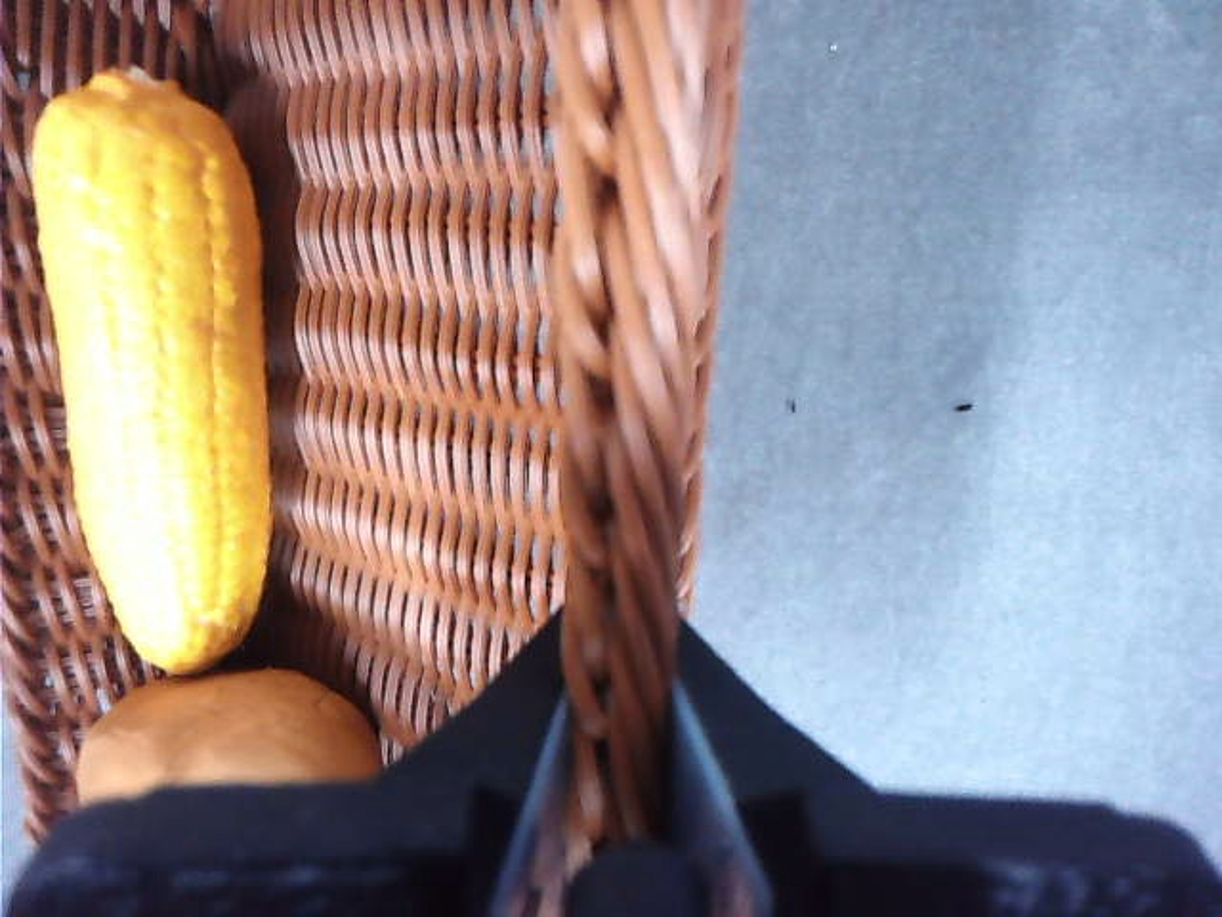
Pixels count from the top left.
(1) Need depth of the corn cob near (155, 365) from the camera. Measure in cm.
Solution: 18.5 cm.
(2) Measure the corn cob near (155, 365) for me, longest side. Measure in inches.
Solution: 5.3 in.
